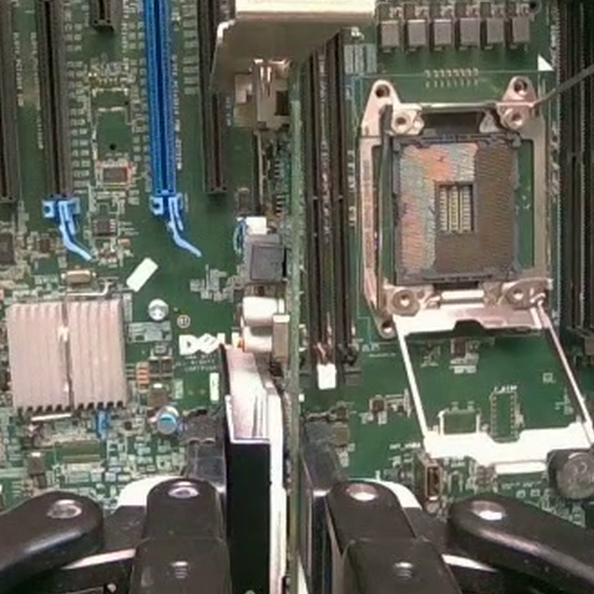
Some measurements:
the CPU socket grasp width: 8 cm
